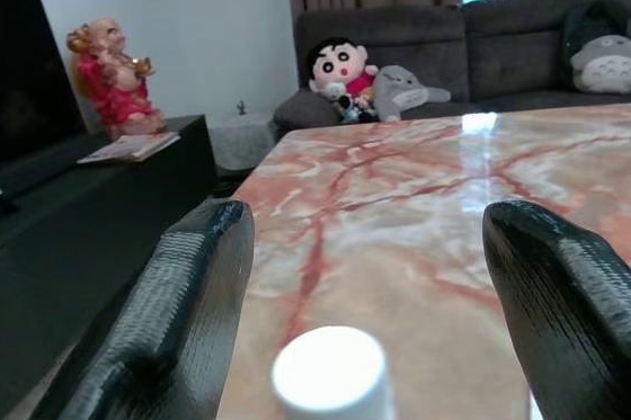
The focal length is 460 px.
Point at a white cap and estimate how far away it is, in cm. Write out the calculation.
Pixel: (331, 382)
Endpoints: (278, 401), (389, 382)
Size in pixels = sqrt((389 - 278)^2 + (401 - 382)^2) = 113 px
Physical size ≈ 2.9 cm
Distance from the camera = focal length * physical size / size in pixels = 460 * 2.9 / 113 = 11.8 cm
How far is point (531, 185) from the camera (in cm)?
51.7
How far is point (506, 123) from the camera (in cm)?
76.2
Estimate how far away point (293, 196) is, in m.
0.576
